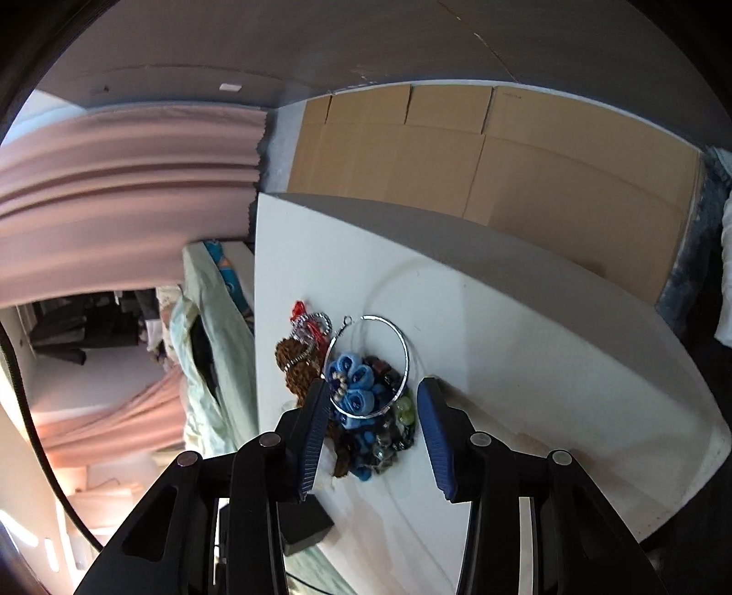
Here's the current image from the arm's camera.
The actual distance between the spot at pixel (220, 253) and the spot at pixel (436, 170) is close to 44.2 inches.
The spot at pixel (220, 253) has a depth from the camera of 49.1 inches.
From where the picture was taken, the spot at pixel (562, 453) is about 2.6 inches away.
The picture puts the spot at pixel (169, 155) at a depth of 38.3 inches.
